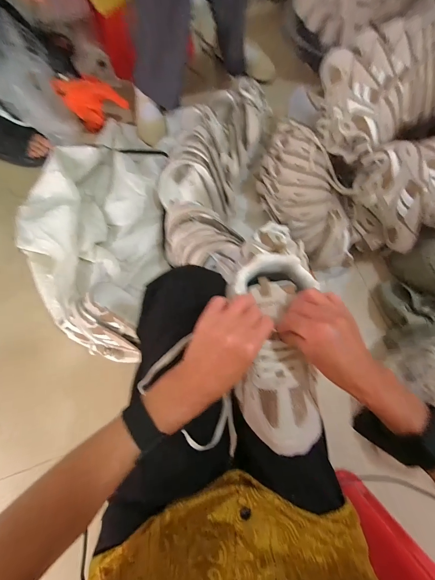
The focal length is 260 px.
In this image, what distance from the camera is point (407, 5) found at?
2.162ft

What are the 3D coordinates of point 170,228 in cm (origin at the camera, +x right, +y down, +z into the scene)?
(-12.6, -16.5, 70.6)

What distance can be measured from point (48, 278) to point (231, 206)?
54.4 centimetres

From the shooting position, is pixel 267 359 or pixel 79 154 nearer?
pixel 267 359

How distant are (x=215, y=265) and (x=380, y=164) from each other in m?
0.437

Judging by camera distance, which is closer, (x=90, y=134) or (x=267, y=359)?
(x=267, y=359)

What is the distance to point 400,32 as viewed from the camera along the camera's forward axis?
0.573m

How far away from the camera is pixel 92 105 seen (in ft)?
2.578

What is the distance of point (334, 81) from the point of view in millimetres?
604

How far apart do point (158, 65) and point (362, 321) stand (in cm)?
91.8

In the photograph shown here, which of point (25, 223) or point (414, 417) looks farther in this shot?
point (25, 223)

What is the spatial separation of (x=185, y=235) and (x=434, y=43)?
672 millimetres

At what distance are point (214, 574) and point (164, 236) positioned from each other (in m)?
0.654

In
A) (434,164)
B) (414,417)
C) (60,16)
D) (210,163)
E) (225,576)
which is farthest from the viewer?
(60,16)

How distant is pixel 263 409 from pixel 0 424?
0.900 m

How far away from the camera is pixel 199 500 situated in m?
0.312

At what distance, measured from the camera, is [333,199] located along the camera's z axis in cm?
66.9

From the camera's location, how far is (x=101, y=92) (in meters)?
0.772

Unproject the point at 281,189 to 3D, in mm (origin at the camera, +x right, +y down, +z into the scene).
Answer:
(166, -259, 683)

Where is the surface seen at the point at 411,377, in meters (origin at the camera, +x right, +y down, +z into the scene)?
(0.443, 0.200, 0.602)

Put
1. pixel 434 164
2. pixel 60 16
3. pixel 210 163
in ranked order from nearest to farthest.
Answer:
pixel 434 164
pixel 210 163
pixel 60 16

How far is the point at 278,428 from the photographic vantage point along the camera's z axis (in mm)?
311

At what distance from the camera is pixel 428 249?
651 mm
